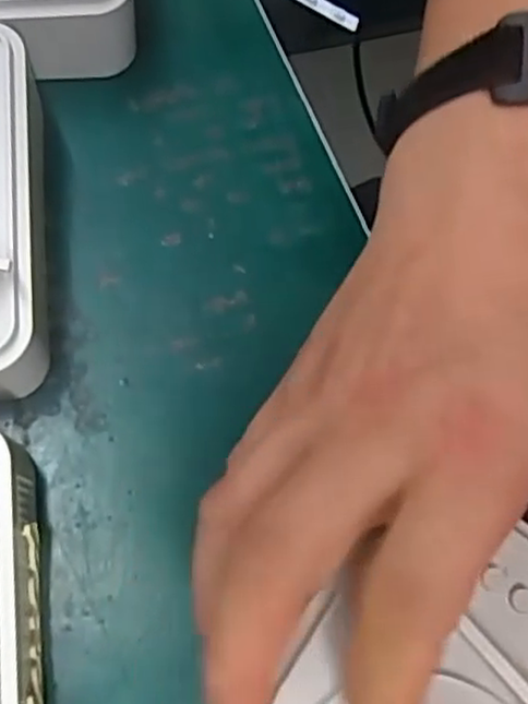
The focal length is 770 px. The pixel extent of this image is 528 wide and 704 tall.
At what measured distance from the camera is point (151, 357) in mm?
271

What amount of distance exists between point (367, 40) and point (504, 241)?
1053mm

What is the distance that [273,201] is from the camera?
294 mm

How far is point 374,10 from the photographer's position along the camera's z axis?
44.04 inches

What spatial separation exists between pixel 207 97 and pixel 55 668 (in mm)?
211

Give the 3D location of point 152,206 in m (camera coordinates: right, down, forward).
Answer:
(-0.042, -0.055, 0.284)

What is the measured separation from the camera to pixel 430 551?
0.187 metres

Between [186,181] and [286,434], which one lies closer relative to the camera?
[286,434]

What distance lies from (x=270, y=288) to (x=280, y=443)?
84mm

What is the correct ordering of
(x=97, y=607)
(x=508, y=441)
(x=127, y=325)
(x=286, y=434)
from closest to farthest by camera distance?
1. (x=508, y=441)
2. (x=286, y=434)
3. (x=97, y=607)
4. (x=127, y=325)

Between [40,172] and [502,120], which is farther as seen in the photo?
[40,172]

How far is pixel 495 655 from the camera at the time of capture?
21.5 centimetres

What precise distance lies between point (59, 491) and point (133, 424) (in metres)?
0.033

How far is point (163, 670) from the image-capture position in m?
0.245

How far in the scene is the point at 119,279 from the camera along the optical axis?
0.277m

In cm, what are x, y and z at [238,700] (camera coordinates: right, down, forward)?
(-0.7, 8.3, 19.3)

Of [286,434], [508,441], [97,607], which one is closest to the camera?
[508,441]

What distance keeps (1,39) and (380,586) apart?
0.208m

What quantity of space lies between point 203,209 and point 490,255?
0.118 meters

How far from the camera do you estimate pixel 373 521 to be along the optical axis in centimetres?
19.0

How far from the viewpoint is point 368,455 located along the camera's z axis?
0.194 m

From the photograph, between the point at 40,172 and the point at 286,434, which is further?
the point at 40,172

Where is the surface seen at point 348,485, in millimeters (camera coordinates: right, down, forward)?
(20, 31, 193)
